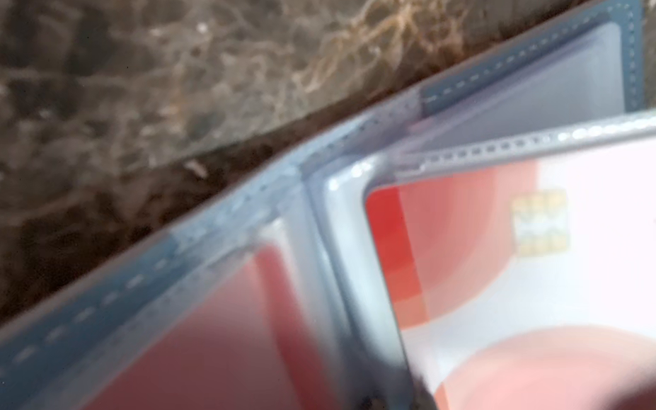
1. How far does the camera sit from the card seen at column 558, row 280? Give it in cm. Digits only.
7.7
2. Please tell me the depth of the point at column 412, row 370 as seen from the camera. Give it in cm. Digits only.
9.1
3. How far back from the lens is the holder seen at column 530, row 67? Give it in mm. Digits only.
82
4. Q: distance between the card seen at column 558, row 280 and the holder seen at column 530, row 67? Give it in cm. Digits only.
3.6
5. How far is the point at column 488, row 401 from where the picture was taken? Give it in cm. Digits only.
9.3
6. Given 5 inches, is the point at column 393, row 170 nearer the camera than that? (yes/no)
yes
